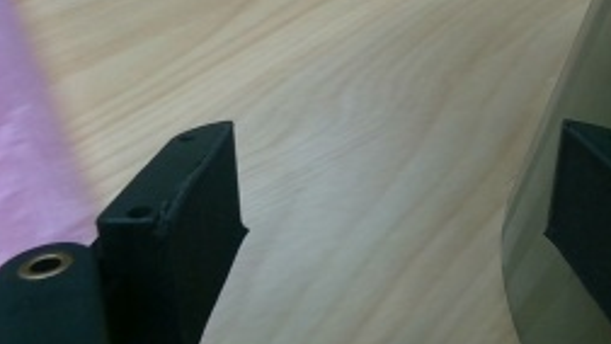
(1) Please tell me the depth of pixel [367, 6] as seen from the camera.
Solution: 244 millimeters.
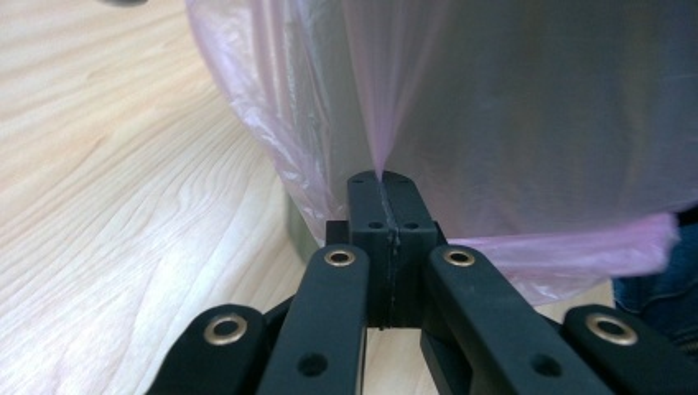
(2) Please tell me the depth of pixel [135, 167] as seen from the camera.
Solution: 228 millimeters.
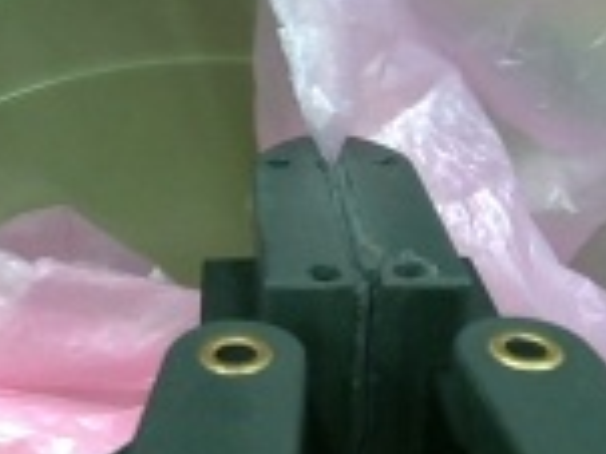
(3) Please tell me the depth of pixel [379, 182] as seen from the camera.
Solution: 97 millimeters.
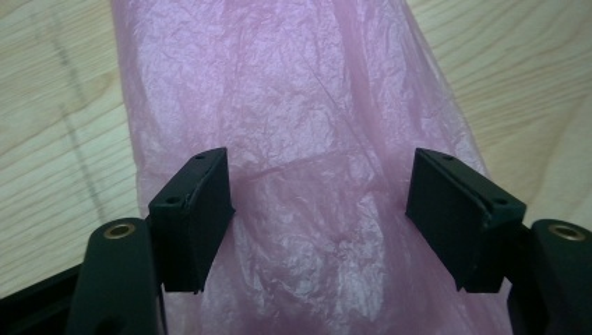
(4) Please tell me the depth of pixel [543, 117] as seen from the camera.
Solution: 116 millimeters.
